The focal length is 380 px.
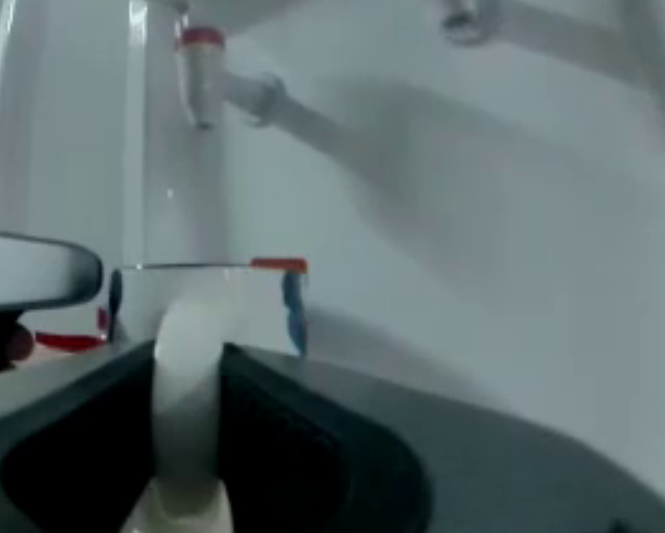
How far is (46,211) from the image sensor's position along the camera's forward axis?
54.0 centimetres

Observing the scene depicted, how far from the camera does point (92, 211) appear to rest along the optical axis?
0.60 metres

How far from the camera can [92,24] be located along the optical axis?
22.53 inches

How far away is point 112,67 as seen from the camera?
0.62 meters

